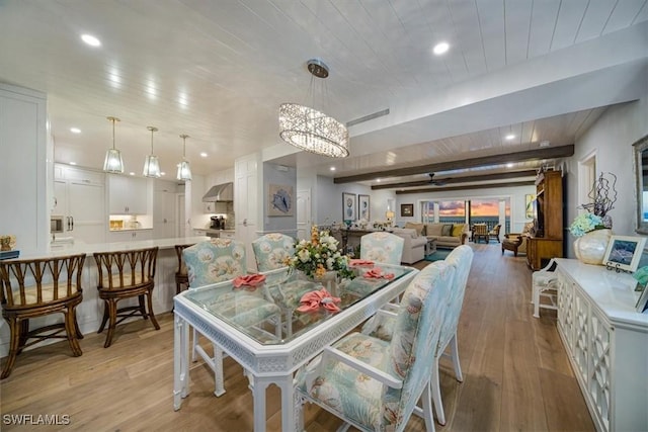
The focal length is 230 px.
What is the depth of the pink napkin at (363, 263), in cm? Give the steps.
Endpoints: (349, 262), (374, 263)
Actual size: about 25.7 cm
Size in pixels = sqrt((374 - 349)^2 + (263 - 262)^2) = 25 px
Depth = focal length * actual size / size in pixels = 230 * 25.7 / 25 = 236.4 cm
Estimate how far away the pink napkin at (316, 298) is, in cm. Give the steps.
Endpoints: (299, 301), (340, 300)
Actual size: about 24.5 cm
Size in pixels = sqrt((340 - 299)^2 + (301 - 300)^2) = 41 px
Depth = focal length * actual size / size in pixels = 230 * 24.5 / 41 = 137.4 cm
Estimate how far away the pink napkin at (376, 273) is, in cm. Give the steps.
Endpoints: (363, 273), (394, 275)
Actual size: about 27.2 cm
Size in pixels = sqrt((394 - 363)^2 + (275 - 273)^2) = 31 px
Depth = focal length * actual size / size in pixels = 230 * 27.2 / 31 = 201.8 cm
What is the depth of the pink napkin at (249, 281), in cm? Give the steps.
Endpoints: (232, 282), (265, 278)
Actual size: about 26.8 cm
Size in pixels = sqrt((265 - 232)^2 + (282 - 278)^2) = 33 px
Depth = focal length * actual size / size in pixels = 230 * 26.8 / 33 = 186.8 cm
